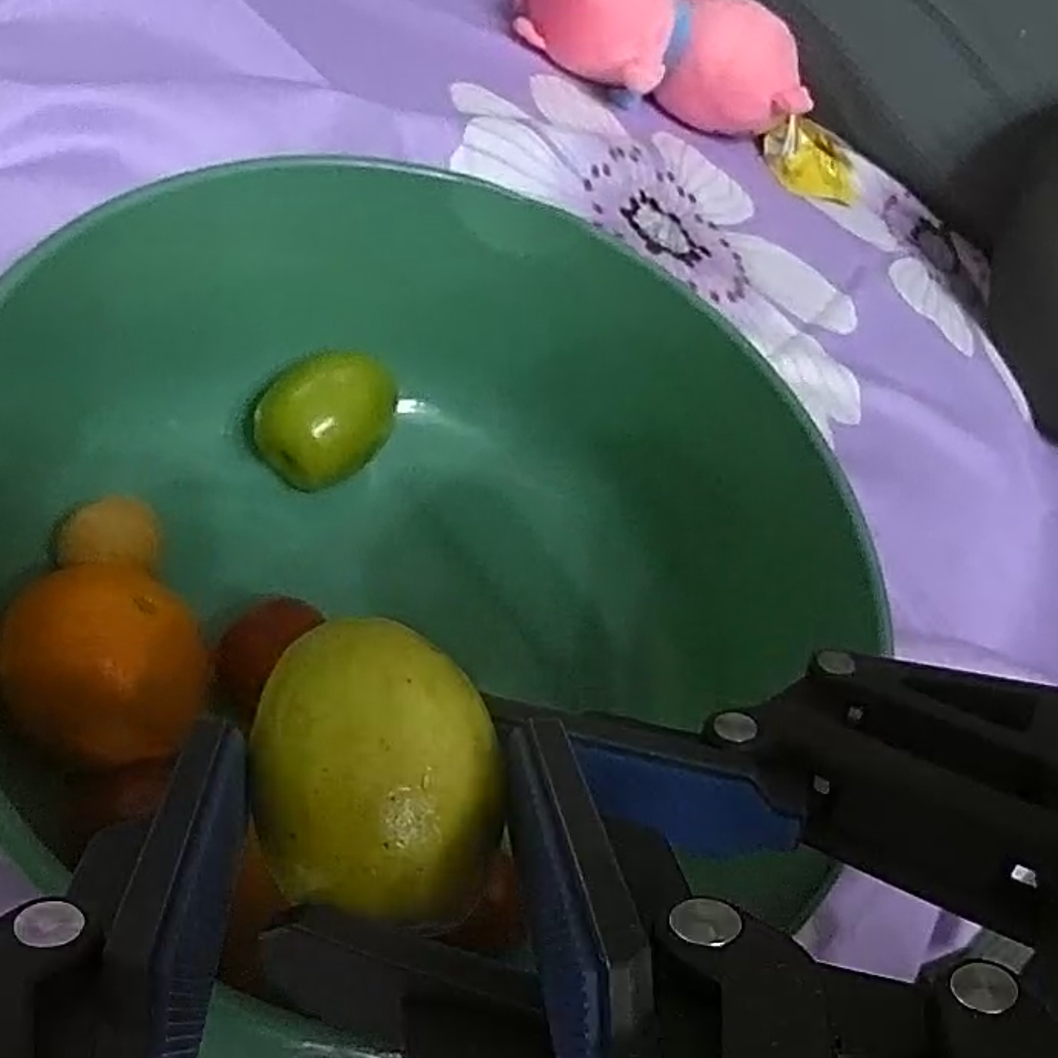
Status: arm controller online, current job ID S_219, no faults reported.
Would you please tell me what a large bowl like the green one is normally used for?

Holding or mixing food

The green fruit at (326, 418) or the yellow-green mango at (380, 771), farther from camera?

the green fruit

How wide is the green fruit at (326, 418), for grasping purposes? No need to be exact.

approx. 4 centimeters

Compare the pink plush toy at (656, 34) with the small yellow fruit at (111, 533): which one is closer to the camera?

the small yellow fruit

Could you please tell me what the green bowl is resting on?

The green bowl is on a purple cloth with a floral pattern.

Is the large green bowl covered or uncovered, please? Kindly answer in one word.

Uncovered

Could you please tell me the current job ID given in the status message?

S_219

